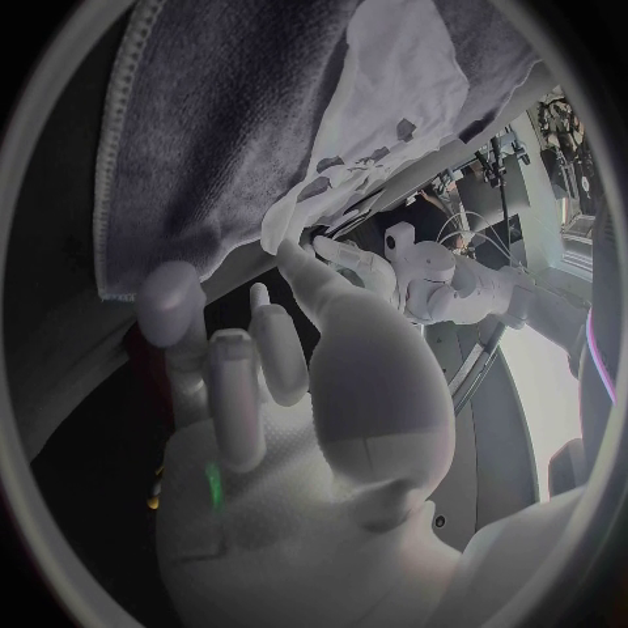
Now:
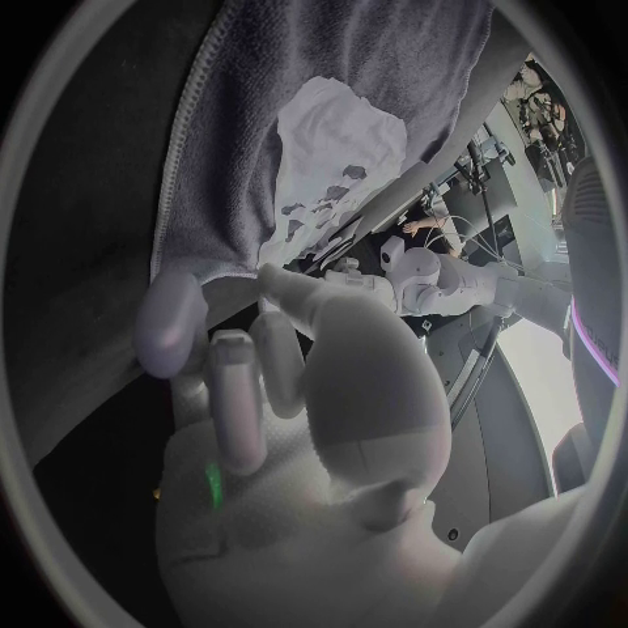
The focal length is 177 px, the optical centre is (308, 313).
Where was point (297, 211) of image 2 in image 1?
[334, 168]
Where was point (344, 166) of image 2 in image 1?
[398, 120]
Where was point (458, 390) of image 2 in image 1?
[460, 382]
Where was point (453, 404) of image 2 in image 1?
[454, 396]
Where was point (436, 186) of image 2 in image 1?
[451, 171]
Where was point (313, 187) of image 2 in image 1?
[359, 137]
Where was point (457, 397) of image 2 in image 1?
[458, 389]
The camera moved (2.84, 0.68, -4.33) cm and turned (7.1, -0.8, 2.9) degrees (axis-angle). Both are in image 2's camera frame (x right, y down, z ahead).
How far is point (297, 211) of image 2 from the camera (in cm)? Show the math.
In image 1: (334, 168)
Lens distortion: too large to triangulate
Depth ≈ 17.9 cm
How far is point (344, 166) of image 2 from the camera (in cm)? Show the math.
In image 1: (398, 120)
Lens distortion: too large to triangulate
Depth ≈ 15.1 cm
